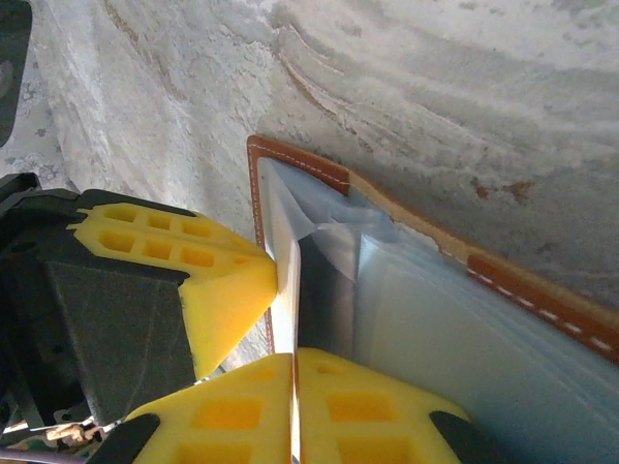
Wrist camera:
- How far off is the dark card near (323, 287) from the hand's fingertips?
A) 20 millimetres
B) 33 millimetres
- A
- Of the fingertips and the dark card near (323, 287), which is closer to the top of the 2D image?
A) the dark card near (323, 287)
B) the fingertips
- A
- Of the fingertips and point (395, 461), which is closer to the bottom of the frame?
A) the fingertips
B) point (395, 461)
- B
